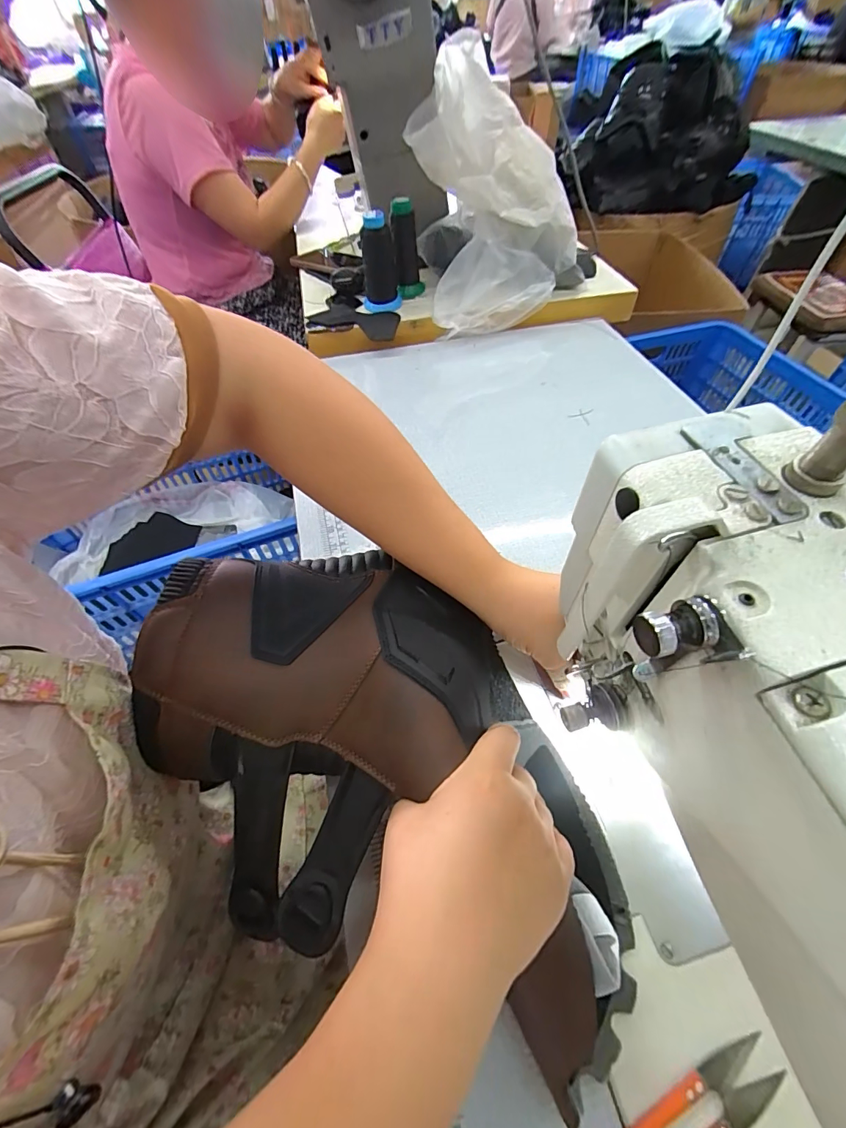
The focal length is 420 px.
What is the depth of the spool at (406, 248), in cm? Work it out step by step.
Edges: (398, 198), (412, 299)
Physical size ~ 15.9 cm
Size in pixels = sqrt((412 - 398)**2 + (299 - 198)**2) = 102 px
Distance from the camera = focal length * physical size / size in pixels = 420 * 15.9 / 102 = 65.5 cm
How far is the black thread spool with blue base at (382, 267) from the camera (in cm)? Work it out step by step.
Edges: (376, 210), (382, 311)
Physical size ~ 15.4 cm
Size in pixels = sqrt((382 - 376)**2 + (311 - 210)**2) = 101 px
Distance from the camera = focal length * physical size / size in pixels = 420 * 15.4 / 101 = 64.0 cm
